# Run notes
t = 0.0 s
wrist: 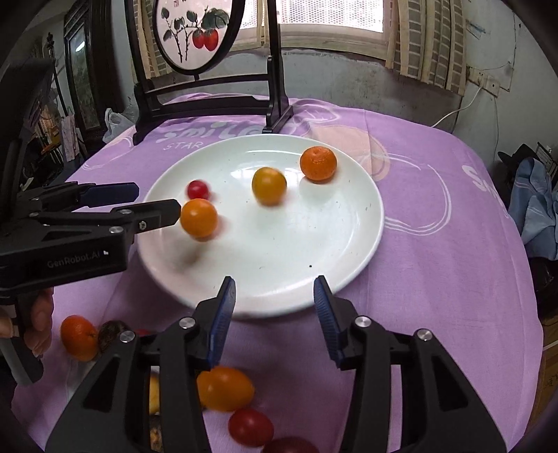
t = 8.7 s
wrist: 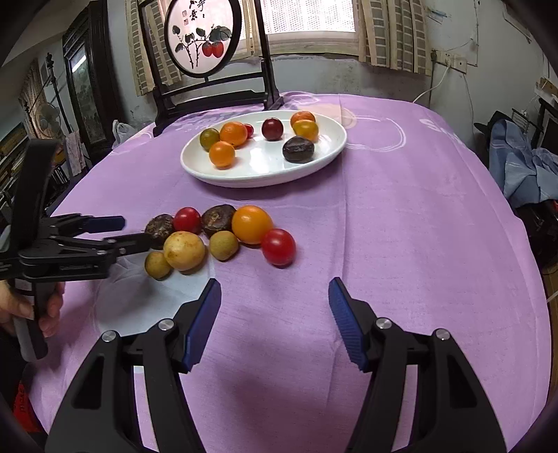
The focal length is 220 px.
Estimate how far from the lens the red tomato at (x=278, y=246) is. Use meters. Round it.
0.17 m.
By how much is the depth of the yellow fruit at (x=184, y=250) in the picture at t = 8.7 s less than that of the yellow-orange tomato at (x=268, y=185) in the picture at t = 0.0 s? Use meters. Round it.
0.05 m.
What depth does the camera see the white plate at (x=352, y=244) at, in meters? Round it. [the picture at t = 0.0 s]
0.18 m.
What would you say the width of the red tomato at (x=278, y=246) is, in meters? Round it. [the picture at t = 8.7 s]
0.03 m.
